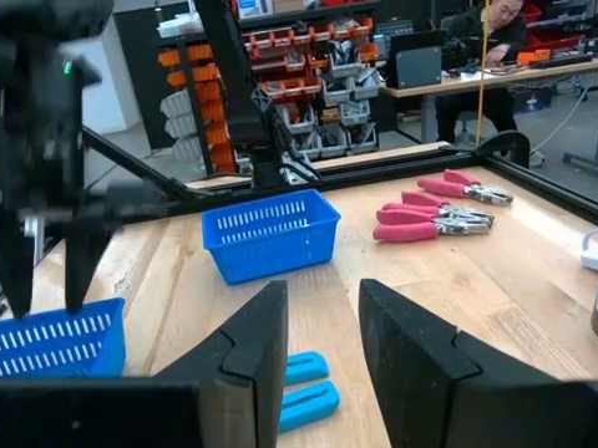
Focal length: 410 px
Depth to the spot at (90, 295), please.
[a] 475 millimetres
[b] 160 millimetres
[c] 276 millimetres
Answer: [a]
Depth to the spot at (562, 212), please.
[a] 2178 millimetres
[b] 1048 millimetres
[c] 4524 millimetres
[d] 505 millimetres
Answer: [d]
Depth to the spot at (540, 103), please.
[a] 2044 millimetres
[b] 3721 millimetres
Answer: [b]
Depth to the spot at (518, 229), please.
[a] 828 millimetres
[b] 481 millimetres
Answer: [b]
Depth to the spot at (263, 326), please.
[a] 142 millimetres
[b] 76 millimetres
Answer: [b]
